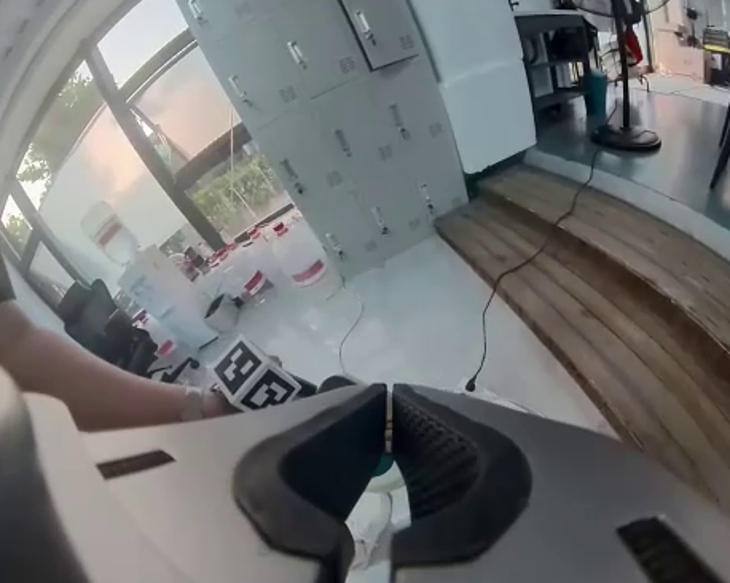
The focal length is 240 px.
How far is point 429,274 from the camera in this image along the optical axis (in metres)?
1.25

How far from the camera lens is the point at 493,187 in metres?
1.17

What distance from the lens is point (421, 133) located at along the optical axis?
3.478 ft

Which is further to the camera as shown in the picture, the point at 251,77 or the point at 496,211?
the point at 496,211

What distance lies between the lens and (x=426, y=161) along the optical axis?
1.16m

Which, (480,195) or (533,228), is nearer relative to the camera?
(533,228)

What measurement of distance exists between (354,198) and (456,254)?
0.63 m

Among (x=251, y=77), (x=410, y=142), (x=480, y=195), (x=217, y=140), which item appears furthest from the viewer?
(x=217, y=140)

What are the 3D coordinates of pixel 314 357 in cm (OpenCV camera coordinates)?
(-26.2, 34.3, 123.9)

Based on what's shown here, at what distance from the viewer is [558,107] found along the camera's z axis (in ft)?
4.26

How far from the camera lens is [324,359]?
1203 millimetres

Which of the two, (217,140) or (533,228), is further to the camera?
(217,140)

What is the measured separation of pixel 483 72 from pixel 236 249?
1.90 meters

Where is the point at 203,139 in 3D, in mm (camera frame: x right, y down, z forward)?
(-1324, -1174, 1538)

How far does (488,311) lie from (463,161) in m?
0.85

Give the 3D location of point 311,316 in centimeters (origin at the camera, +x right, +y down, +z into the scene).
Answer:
(-33.0, 15.3, 148.6)

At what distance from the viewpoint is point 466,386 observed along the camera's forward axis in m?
0.75

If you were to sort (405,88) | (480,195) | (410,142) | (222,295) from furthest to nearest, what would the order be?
(222,295)
(480,195)
(410,142)
(405,88)

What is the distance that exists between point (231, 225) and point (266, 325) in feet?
3.32

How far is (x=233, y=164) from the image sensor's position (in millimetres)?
1688

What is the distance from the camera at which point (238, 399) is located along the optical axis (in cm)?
25.4

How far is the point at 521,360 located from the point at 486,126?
3.812 feet

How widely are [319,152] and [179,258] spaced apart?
164.3 centimetres
